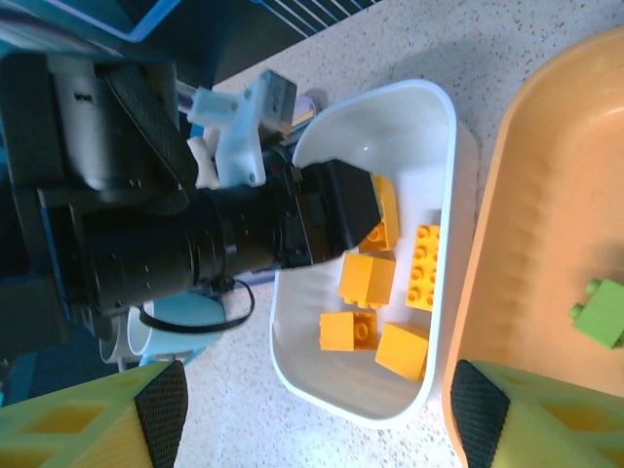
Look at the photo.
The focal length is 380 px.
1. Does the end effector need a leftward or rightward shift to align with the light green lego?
Right.
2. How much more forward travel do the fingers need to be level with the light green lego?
Approx. 8.9 centimeters.
